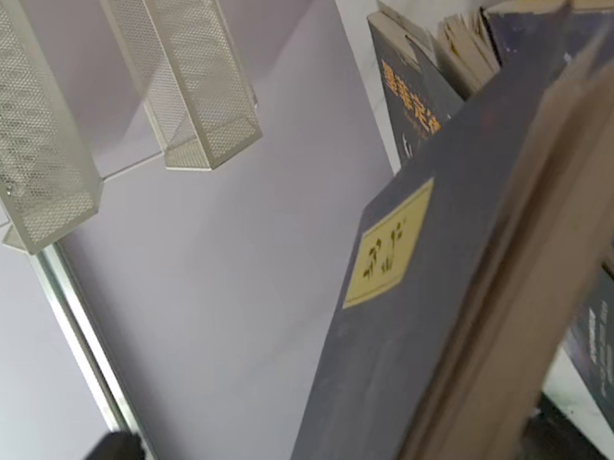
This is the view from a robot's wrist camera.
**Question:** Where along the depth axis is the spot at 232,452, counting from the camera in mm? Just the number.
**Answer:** 839

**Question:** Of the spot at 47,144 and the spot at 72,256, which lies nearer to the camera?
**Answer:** spot at 47,144

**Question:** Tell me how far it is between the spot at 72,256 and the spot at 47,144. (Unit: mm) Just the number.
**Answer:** 177

